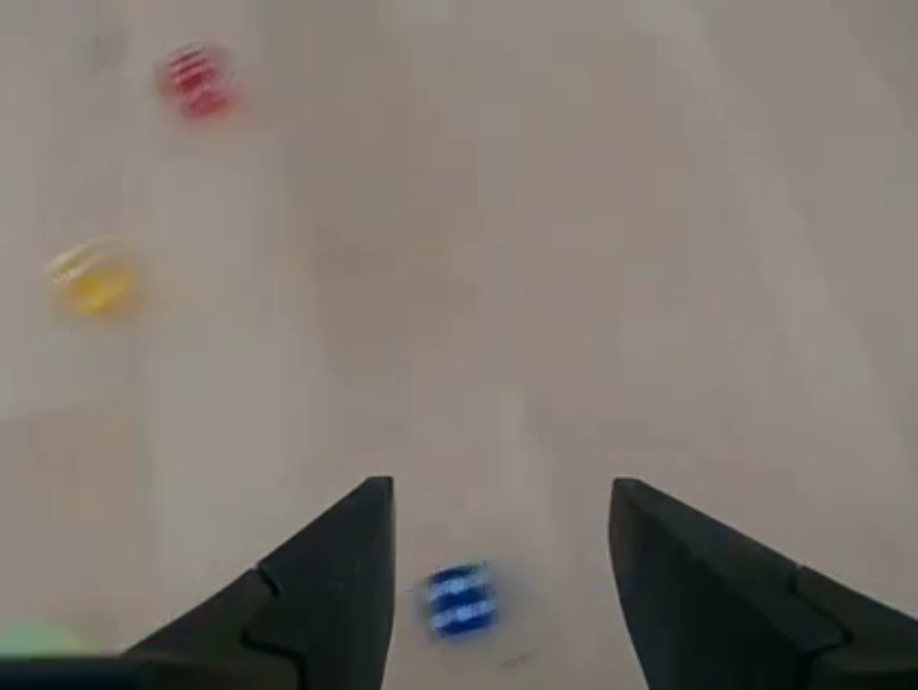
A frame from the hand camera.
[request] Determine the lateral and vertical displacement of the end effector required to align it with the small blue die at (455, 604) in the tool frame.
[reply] left: 0.8 centimeters, then down: 4.5 centimeters
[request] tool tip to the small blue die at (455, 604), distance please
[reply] 5.7 centimeters
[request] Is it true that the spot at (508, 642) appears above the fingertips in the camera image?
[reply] no
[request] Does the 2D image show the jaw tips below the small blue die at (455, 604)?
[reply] no
